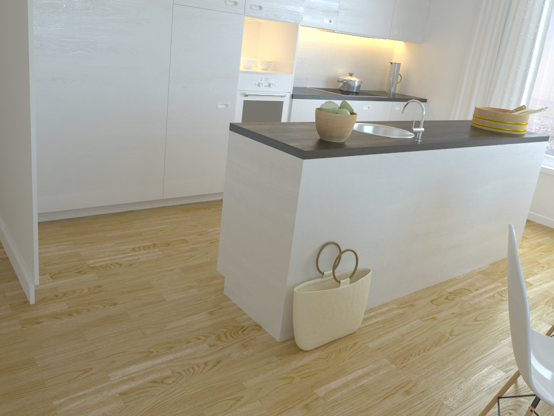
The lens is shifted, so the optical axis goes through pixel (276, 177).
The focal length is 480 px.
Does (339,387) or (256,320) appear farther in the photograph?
(256,320)

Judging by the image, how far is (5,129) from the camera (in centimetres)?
265

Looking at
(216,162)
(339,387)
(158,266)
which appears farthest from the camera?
(216,162)

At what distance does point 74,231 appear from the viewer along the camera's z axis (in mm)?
3231

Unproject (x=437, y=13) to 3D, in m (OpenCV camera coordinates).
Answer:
(1.78, -1.81, 5.29)

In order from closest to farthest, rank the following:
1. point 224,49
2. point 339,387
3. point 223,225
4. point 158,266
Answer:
point 339,387 → point 223,225 → point 158,266 → point 224,49

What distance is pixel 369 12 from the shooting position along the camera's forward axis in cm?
482

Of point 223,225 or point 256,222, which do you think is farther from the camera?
point 223,225

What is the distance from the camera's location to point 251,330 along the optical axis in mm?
2378

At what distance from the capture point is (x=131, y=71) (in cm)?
331

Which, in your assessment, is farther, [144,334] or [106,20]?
[106,20]

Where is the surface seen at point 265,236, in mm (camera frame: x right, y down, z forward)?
(-54, 285, 2324)

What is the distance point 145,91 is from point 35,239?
1.46 metres

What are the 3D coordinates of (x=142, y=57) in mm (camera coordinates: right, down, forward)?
(-939, -838, 3332)

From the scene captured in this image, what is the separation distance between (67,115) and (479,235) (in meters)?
2.89

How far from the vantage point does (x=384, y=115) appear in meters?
5.11

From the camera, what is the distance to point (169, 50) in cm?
344

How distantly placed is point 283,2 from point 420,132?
1907 mm

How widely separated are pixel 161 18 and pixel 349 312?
7.66ft

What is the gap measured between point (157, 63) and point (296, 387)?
2.39m

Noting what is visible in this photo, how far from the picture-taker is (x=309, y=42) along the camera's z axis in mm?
4956

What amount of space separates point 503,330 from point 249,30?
324 centimetres

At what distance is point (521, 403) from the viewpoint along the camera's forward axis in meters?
2.09
